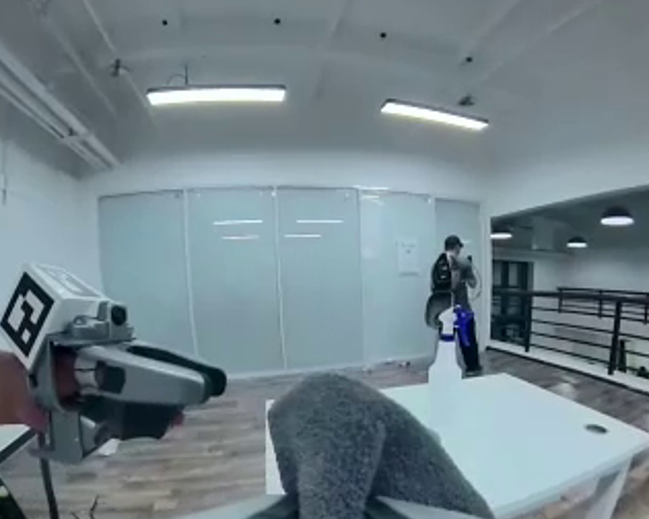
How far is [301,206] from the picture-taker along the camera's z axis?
396.7cm

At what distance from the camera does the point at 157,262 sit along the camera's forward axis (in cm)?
350.2

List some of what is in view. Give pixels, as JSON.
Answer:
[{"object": "cloth", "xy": [336, 491]}]

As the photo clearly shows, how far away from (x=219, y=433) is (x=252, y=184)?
2853mm

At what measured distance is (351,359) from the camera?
392.6 centimetres

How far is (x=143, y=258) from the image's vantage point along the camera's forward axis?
3468mm

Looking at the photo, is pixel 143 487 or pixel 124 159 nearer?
pixel 143 487

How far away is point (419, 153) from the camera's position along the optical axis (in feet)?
14.557

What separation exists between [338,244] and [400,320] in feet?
4.395

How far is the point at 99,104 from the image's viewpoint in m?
3.219

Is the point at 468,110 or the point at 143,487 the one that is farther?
the point at 468,110

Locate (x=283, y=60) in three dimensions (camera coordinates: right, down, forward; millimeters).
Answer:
(-454, -2232, 3360)

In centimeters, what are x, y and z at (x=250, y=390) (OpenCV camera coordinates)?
(-82.5, 139.3, 312.2)

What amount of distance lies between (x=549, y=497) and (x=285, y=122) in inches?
171.13

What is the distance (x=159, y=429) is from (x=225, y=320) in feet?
11.719

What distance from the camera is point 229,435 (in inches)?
80.32

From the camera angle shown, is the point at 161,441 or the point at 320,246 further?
the point at 320,246

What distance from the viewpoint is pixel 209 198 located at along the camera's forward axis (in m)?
3.716
